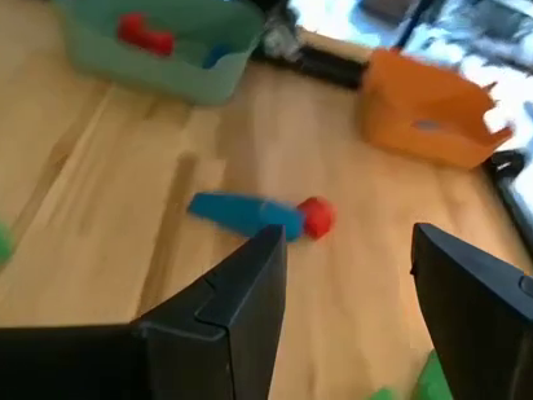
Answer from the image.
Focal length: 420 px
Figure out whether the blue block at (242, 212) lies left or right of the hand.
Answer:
left
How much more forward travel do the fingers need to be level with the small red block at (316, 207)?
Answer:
26.1 cm
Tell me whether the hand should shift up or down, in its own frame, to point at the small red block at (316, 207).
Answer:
down
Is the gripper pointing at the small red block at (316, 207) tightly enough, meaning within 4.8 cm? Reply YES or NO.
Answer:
NO
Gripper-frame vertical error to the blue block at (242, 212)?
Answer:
down: 10.7 cm
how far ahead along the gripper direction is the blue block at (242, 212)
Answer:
23.0 cm
